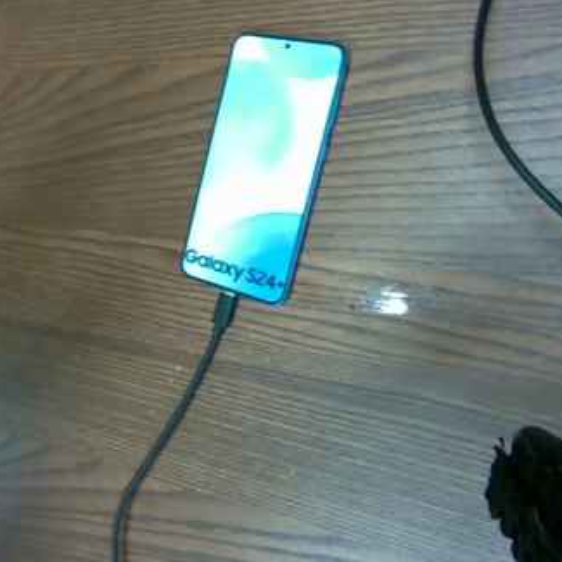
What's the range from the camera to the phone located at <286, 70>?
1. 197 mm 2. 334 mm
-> 2.
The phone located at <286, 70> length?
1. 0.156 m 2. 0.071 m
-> 1.
